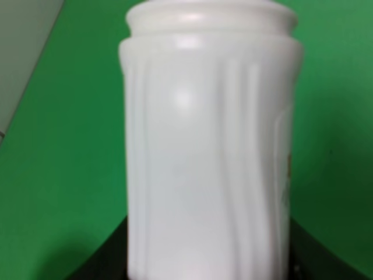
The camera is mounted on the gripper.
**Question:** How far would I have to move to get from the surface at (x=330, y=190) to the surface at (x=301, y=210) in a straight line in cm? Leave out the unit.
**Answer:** 2.5

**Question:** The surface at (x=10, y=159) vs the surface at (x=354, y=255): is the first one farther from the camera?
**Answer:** Yes

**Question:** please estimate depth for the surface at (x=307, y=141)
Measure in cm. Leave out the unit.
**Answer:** 27.3

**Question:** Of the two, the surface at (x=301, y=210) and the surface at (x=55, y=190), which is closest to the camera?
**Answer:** surface at (x=301, y=210)

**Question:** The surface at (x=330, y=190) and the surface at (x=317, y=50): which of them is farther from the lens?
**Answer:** surface at (x=317, y=50)

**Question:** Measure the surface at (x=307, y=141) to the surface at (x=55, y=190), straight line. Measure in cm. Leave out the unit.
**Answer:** 23.6

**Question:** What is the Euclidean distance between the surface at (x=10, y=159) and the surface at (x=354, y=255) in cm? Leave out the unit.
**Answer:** 33.9

